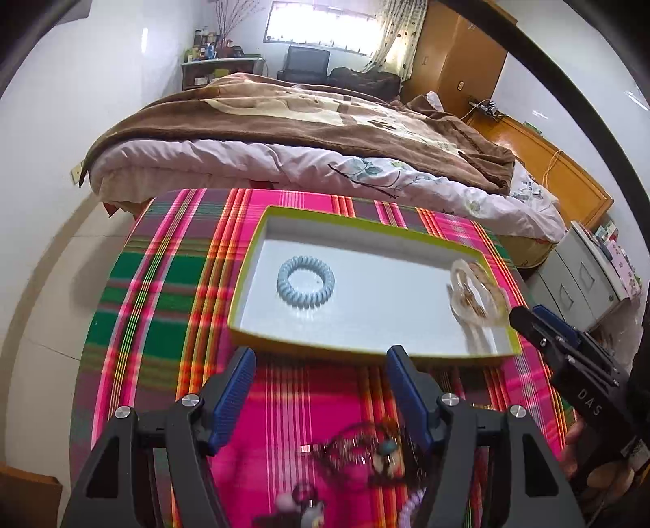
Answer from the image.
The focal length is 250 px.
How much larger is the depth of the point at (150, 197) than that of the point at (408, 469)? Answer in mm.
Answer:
363mm
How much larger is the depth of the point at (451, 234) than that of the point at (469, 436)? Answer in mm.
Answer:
298mm
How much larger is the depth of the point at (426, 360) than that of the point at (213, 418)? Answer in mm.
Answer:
113mm
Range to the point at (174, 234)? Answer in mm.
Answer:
246mm
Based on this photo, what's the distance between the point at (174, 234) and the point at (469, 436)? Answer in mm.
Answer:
303mm
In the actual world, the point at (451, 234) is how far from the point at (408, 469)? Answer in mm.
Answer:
335mm
